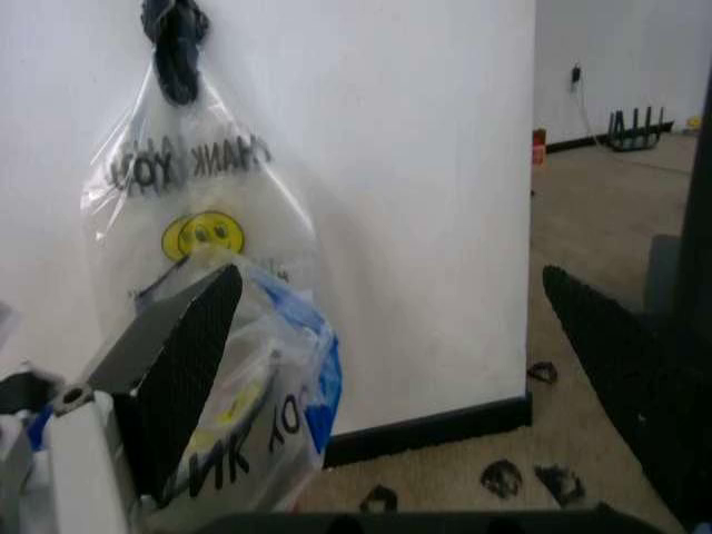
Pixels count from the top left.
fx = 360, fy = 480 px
camera-to-point 595,38 distance: 250.0 cm.
viewer distance to point 688,124: 261.7 cm.
distance from camera to point 634,119: 259.4 cm.
point 77,112 depth (from camera): 50.7 cm.
